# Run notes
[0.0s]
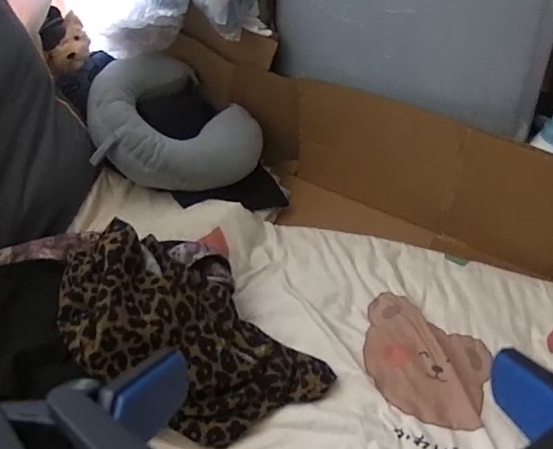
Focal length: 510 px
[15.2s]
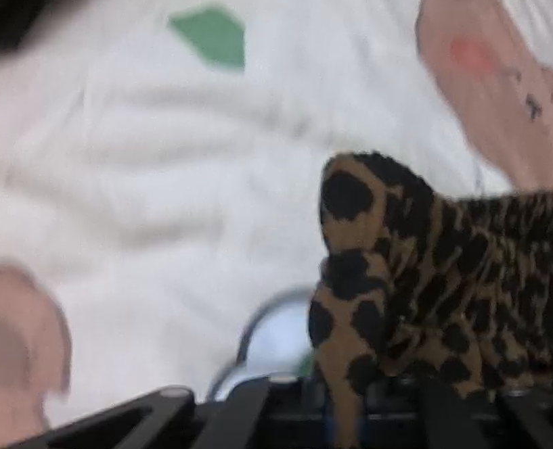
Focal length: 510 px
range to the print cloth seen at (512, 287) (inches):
8.6
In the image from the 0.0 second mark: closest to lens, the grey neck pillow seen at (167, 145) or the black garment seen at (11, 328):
black garment
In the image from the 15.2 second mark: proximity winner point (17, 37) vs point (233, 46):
point (17, 37)
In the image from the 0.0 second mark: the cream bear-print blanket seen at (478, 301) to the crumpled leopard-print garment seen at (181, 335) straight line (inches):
17.3
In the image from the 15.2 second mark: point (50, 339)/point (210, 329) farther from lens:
point (210, 329)
